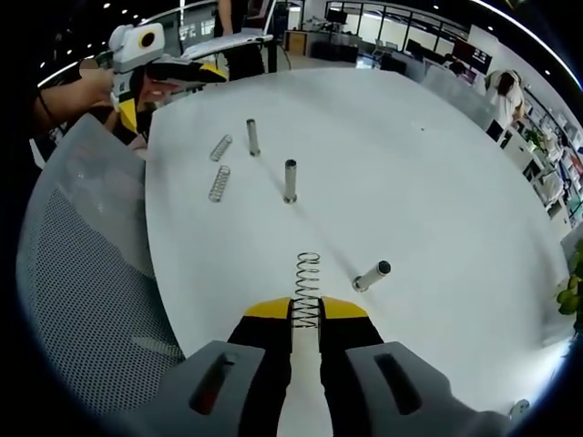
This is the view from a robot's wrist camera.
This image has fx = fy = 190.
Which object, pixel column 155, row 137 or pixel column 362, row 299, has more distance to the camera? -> pixel column 155, row 137
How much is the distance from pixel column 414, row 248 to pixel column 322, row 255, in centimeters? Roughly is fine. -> 12
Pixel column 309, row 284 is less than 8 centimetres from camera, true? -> no
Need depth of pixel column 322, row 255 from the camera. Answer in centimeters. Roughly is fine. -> 20
